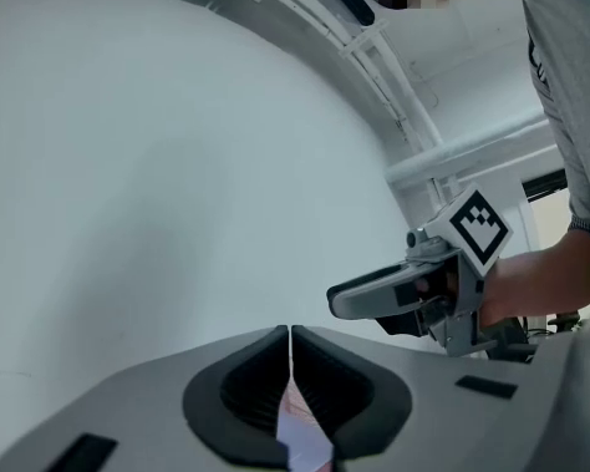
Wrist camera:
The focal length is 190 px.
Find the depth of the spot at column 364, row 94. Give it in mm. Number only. 1544
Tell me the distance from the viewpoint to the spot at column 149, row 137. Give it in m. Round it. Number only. 0.35
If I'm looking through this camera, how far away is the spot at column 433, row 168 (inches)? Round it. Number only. 48
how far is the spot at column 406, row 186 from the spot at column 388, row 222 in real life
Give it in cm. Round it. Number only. 54
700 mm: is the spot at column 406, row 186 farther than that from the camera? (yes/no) yes
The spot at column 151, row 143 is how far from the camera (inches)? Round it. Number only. 14
